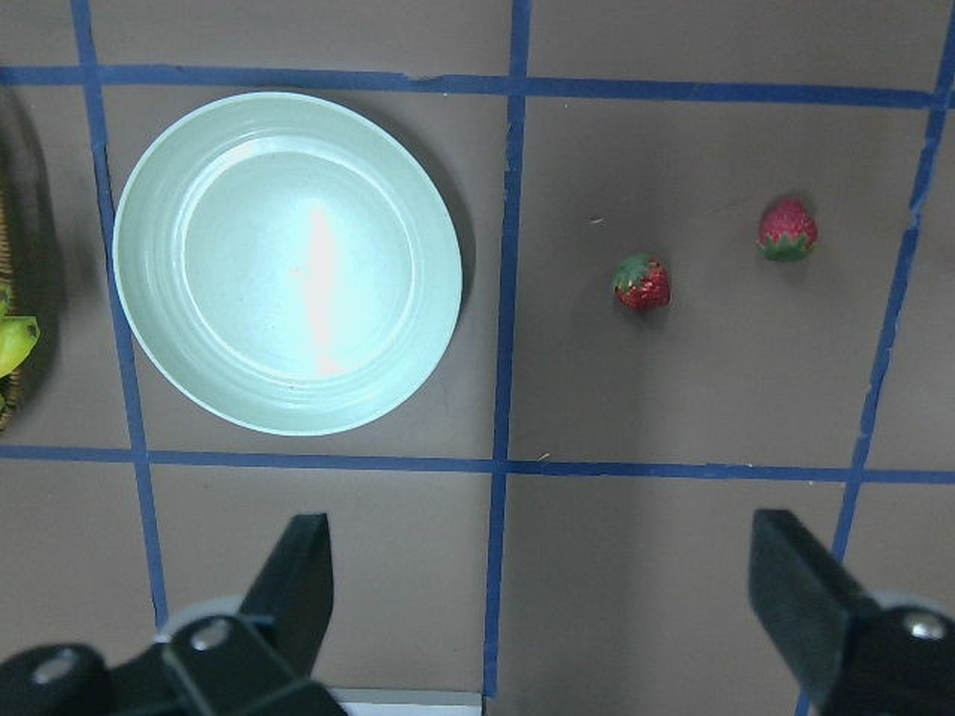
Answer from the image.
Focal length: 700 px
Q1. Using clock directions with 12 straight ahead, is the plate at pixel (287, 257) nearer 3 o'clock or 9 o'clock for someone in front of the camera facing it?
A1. 3 o'clock

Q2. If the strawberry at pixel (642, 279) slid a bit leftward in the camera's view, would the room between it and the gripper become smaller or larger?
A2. smaller

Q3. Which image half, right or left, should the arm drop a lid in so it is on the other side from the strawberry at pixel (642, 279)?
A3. left

